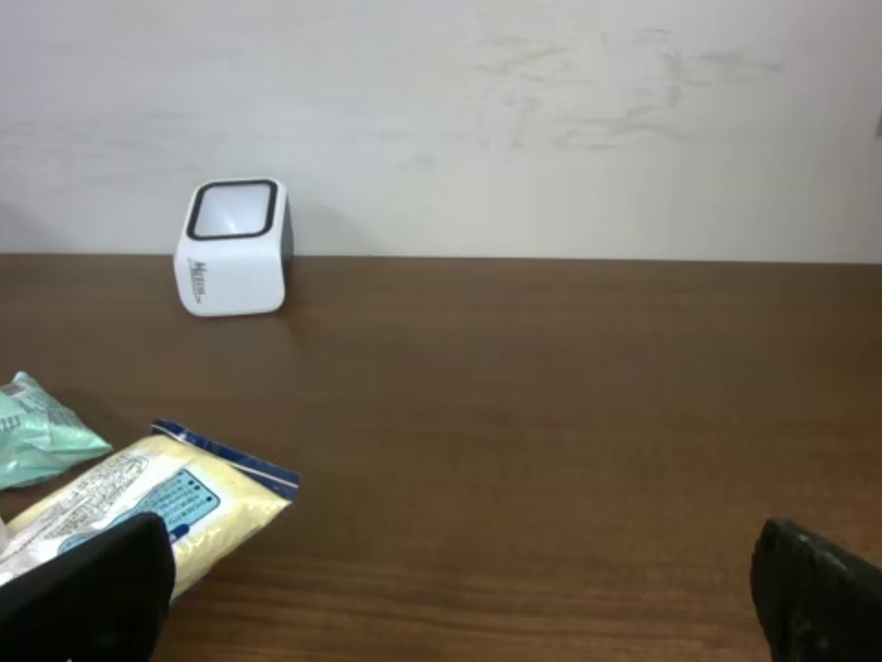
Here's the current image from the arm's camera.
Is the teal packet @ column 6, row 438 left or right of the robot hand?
Confirmed: left.
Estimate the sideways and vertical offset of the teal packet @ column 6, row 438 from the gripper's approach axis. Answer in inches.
Go 10.3 in to the left and 5.0 in down.
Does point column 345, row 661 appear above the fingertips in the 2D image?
No.
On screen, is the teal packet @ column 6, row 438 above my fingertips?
Yes.
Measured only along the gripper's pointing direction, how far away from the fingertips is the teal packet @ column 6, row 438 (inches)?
About 8.2 in.
